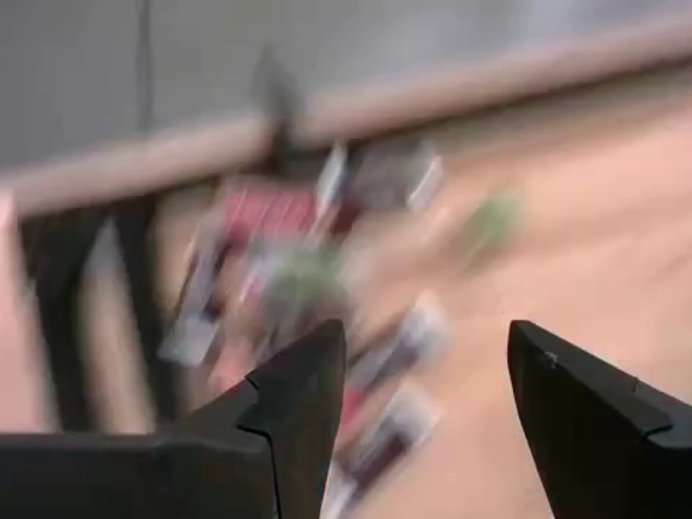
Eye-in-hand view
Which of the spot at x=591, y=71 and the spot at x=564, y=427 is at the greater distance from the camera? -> I think the spot at x=591, y=71.
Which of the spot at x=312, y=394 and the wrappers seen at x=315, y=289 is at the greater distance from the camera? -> I think the wrappers seen at x=315, y=289.
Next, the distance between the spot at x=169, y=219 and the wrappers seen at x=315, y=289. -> Around 4.1 inches, point to point.
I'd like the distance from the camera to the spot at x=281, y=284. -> 11.6 inches or so.
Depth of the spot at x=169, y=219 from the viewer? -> Its depth is about 12.1 inches.
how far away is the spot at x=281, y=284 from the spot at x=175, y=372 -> About 3.3 inches apart.
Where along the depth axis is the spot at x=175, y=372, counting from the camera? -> Approximately 11.7 inches.
